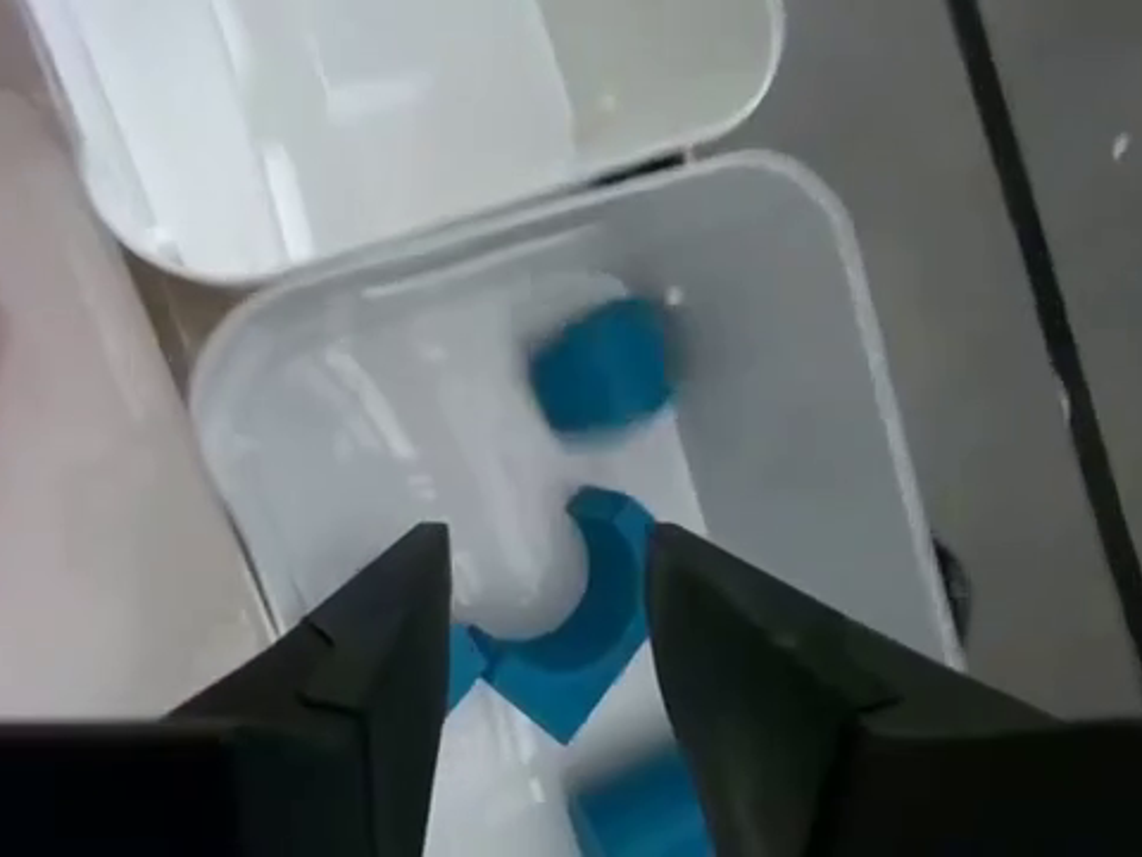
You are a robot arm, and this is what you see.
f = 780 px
Could you tell me the width of the blurred blue block @ (x=605, y=370)? -> about 4.7 cm
how far is it the blurred blue block @ (x=605, y=370) to the blue arch block @ (x=550, y=648) -> about 8.0 cm
Please report the distance between the lens and the blurred blue block @ (x=605, y=370). -> about 21.7 cm
What's the camera's distance to the blue arch block @ (x=550, y=648)? -> about 21.7 cm
